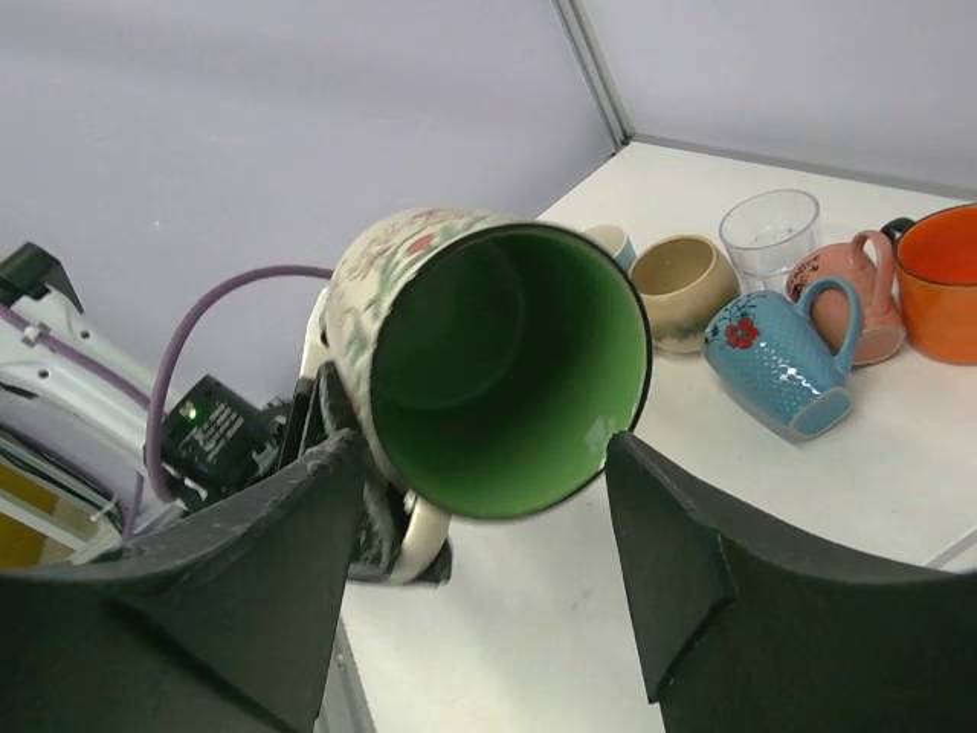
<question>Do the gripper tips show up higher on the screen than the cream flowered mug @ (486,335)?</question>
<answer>No.</answer>
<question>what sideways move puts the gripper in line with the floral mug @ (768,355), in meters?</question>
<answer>Centering the tool tip on the floral mug @ (768,355) calls for a sideways translation of 0.211 m right.</answer>
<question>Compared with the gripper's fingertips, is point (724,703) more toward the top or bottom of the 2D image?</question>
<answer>Point (724,703) is closer to the bottom edge than the gripper's fingertips.</answer>
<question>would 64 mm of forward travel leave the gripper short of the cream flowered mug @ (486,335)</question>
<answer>Yes.</answer>
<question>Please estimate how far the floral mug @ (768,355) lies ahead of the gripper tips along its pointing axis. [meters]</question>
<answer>The approach-axis offset between the TCP and the floral mug @ (768,355) is 0.213 m.</answer>
